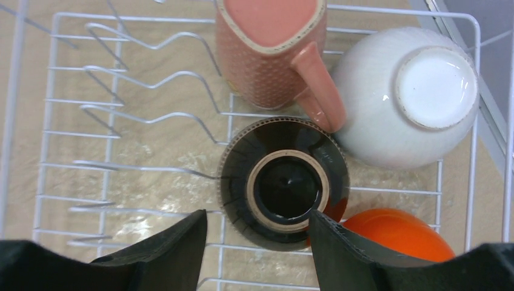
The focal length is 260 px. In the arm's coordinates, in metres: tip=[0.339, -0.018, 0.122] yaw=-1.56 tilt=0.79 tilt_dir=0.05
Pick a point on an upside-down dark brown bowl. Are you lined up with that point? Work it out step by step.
Upside-down dark brown bowl: pixel (285, 188)
Spot straight below the gripper: (259, 206)
Offset right in the picture ~ 0.017 m
Offset up in the picture ~ 0.011 m
Picture right, in the arm's axes = (cos(yaw), sin(yaw)) = (cos(-1.56), sin(-1.56)) = (0.011, -1.000)
Picture up, in the arm's axes = (-sin(yaw), cos(yaw)) = (1.000, 0.011)
Move = offset right * picture right + offset up * picture up = 0.017 * (0.011, -1.000) + 0.011 * (1.000, 0.011) = (0.011, -0.017) m
Target = tip + move = (0.339, -0.018) + (0.011, -0.017) = (0.350, -0.035) m
Length of the move = sqrt(0.011**2 + (-0.017)**2) = 0.02025 m
Lined up (within 0.02 m)? 0.02025 >= 0.02, so no
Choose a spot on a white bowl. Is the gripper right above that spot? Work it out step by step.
White bowl: pixel (419, 97)
Spot straight below the gripper: (259, 206)
Offset right in the picture ~ 0.104 m
Offset up in the picture ~ 0.069 m
Picture right, in the arm's axes = (cos(yaw), sin(yaw)) = (cos(-1.56), sin(-1.56)) = (0.011, -1.000)
Picture up, in the arm's axes = (-sin(yaw), cos(yaw)) = (1.000, 0.011)
Move = offset right * picture right + offset up * picture up = 0.104 * (0.011, -1.000) + 0.069 * (1.000, 0.011) = (0.070, -0.103) m
Target = tip + move = (0.339, -0.018) + (0.070, -0.103) = (0.409, -0.121) m
Length of the move = sqrt(0.070**2 + (-0.103)**2) = 0.125 m
Lined up (within 0.02 m)? 0.125 >= 0.02, so no
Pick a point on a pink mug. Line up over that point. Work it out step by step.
Pink mug: pixel (270, 49)
Spot straight below the gripper: (259, 206)
Offset right in the picture ~ 0.008 m
Offset up in the picture ~ 0.085 m
Picture right, in the arm's axes = (cos(yaw), sin(yaw)) = (cos(-1.56), sin(-1.56)) = (0.011, -1.000)
Picture up, in the arm's axes = (-sin(yaw), cos(yaw)) = (1.000, 0.011)
Move = offset right * picture right + offset up * picture up = 0.008 * (0.011, -1.000) + 0.085 * (1.000, 0.011) = (0.085, -0.007) m
Target = tip + move = (0.339, -0.018) + (0.085, -0.007) = (0.424, -0.025) m
Length of the move = sqrt(0.085**2 + (-0.007)**2) = 0.085 m
Already lined up (within 0.02 m)? 0.085 >= 0.02, so no
